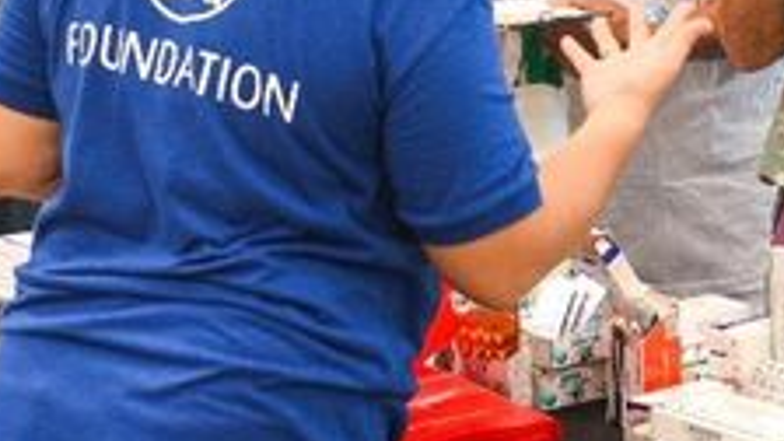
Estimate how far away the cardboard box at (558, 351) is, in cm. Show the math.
Opposite edges: (519, 351), (608, 346)
Real size ~ 8.6 cm
Size in pixels = sqrt((608 - 519)**2 + (351 - 346)**2) = 89 px
Focal length ~ 2530 px
Distance from the camera = focal length * real size / size in pixels = 2530 * 8.6 / 89 = 244.5 cm
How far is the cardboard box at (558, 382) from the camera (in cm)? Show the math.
Opposite edges: (507, 376), (608, 386)
Real size ~ 9.8 cm
Size in pixels = sqrt((608 - 507)**2 + (386 - 376)**2) = 101 px
Distance from the camera = focal length * real size / size in pixels = 2530 * 9.8 / 101 = 245.5 cm
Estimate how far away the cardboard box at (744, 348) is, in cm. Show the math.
Opposite edges: (746, 320), (746, 386)
Real size ~ 6.1 cm
Size in pixels = 386 - 320 = 66 px
Distance from the camera = focal length * real size / size in pixels = 2530 * 6.1 / 66 = 233.8 cm
